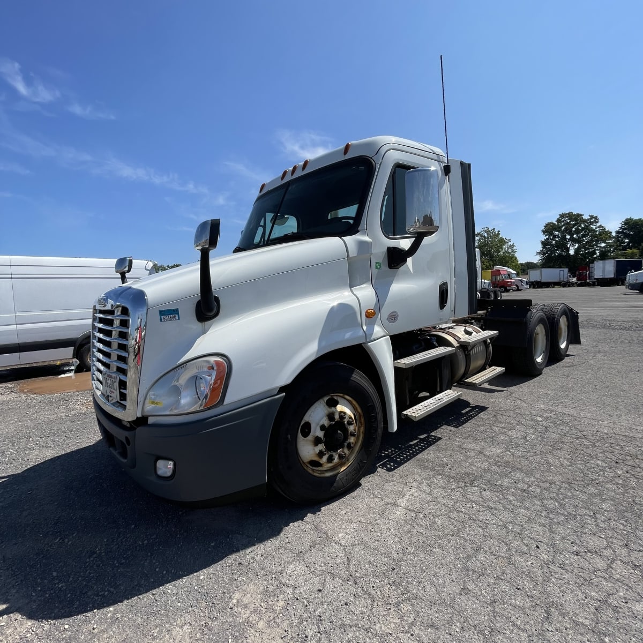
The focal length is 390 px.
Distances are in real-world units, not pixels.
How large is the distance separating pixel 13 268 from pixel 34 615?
27.4 ft

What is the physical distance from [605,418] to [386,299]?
3.10 m

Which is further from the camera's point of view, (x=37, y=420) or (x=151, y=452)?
(x=37, y=420)

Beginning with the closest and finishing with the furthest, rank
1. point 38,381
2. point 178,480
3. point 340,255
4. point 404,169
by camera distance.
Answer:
point 178,480 < point 340,255 < point 404,169 < point 38,381

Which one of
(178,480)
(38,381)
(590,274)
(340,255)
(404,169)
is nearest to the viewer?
(178,480)

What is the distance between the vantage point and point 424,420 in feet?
15.3

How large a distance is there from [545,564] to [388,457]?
5.32 feet

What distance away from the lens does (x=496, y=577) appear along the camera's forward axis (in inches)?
84.3

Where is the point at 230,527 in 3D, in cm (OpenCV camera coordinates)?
(-63, 143, 273)

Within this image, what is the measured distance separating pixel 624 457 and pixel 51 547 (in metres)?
4.55

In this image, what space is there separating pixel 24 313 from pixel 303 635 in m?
9.08

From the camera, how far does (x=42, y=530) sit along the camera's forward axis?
2.79 m

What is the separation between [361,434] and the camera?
10.1 ft

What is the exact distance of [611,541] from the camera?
2.38 m

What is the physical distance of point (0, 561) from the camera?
2479 mm

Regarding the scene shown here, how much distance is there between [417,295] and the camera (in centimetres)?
376

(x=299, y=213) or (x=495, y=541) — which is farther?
(x=299, y=213)

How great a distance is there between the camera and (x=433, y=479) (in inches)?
127

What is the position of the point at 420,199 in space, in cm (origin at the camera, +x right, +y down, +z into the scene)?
(80, -98, 315)

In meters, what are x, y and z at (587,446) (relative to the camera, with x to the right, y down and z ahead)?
(2.52, 1.18, 3.73)

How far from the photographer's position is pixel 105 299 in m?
2.79

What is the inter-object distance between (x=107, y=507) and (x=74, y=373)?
713 cm

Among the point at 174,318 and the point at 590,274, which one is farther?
the point at 590,274
